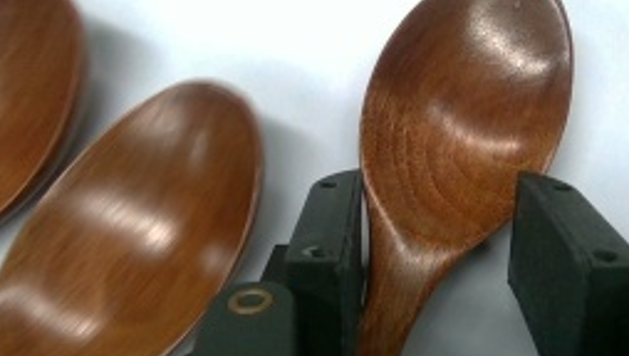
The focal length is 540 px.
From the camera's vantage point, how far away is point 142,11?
5.69 inches

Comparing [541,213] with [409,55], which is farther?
[409,55]

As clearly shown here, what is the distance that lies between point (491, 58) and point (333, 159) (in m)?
0.042

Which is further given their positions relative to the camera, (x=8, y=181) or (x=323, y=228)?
(x=8, y=181)

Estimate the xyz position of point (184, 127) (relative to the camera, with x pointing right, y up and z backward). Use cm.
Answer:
(-2.5, 1.0, -11.0)

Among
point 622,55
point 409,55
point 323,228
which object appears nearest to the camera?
point 323,228

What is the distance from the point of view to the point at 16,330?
0.102 meters

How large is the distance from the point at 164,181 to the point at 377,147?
0.136 ft

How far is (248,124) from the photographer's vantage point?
0.107 metres

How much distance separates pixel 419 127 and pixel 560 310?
43 millimetres

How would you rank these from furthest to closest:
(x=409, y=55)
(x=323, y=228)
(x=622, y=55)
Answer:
1. (x=622, y=55)
2. (x=409, y=55)
3. (x=323, y=228)

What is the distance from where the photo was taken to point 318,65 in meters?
0.132

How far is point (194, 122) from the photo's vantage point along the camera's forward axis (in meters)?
0.109

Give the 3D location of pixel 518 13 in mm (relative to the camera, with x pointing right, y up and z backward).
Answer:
(39, 31, -97)

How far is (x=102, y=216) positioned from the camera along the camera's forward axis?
107 millimetres

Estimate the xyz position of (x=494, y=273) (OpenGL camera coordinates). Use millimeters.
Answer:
(37, -20, -107)

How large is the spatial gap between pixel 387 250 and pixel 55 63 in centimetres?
8.4

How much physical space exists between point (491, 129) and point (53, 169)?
0.294ft

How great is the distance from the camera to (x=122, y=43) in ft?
0.462

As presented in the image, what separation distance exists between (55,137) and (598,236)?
0.342ft

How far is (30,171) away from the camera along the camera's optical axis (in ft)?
0.386

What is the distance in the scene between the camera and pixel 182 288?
101mm

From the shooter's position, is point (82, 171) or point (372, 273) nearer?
point (372, 273)
